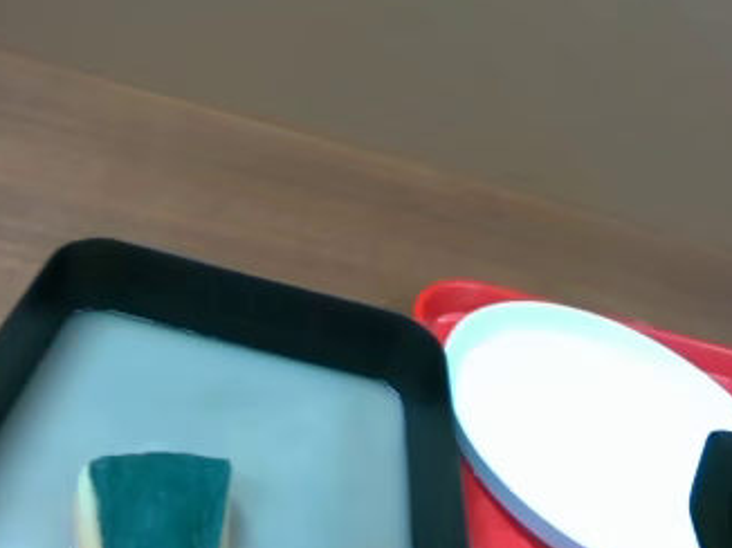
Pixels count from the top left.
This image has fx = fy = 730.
Operator: Measure how far the sponge is from the gripper's fingertips. Round it.
Robot: 17 centimeters
Operator: What is the Euclidean distance from the gripper fingertips to the plate at pixel (591, 412)? Round it.
Robot: 34 centimeters
